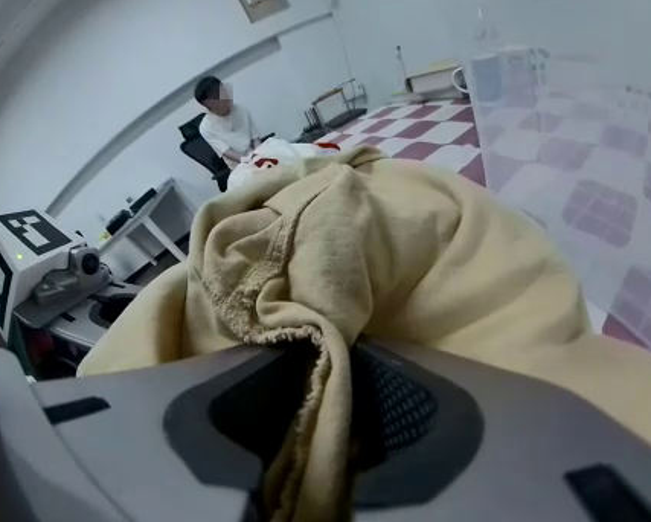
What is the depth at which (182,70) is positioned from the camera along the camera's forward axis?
5.037 ft

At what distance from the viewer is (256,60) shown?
68.87 inches

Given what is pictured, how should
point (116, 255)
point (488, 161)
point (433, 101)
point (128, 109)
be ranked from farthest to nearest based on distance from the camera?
1. point (116, 255)
2. point (128, 109)
3. point (433, 101)
4. point (488, 161)

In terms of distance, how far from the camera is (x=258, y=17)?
4.737 ft

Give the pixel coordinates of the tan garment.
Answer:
[299,452]

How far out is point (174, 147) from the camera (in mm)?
2011

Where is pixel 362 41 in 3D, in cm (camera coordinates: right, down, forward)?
(36.6, -215.9, 165.5)

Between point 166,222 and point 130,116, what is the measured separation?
1.258 meters

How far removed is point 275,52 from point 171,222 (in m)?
2.261

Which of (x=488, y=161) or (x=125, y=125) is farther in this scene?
(x=125, y=125)

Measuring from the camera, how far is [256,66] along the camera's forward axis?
1.786 m

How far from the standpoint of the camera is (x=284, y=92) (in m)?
2.037

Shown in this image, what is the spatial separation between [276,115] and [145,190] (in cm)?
172.4

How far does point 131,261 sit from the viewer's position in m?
2.532

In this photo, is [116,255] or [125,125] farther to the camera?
[116,255]

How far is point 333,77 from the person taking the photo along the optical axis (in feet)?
6.734

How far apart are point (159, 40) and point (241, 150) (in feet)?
5.064

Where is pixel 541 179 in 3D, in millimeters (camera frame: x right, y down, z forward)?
(135, -45, 104)
